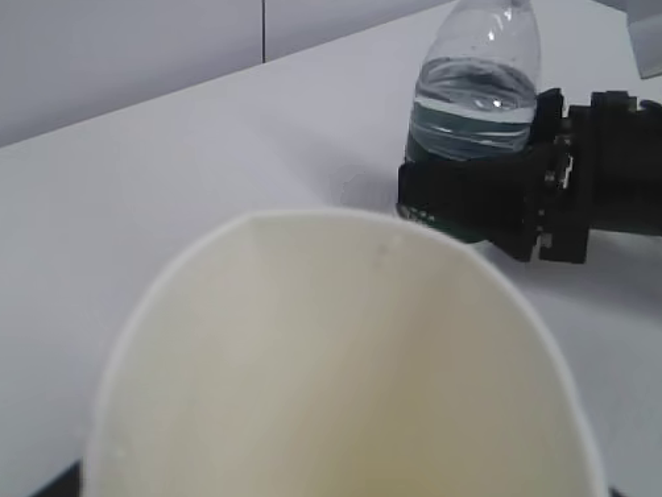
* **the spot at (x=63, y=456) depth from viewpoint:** 27 centimeters
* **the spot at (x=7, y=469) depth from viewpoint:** 26 centimeters
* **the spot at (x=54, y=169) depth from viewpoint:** 42 centimeters
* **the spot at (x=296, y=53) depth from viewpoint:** 60 centimeters
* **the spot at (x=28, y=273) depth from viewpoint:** 35 centimeters
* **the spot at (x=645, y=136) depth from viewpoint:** 30 centimeters
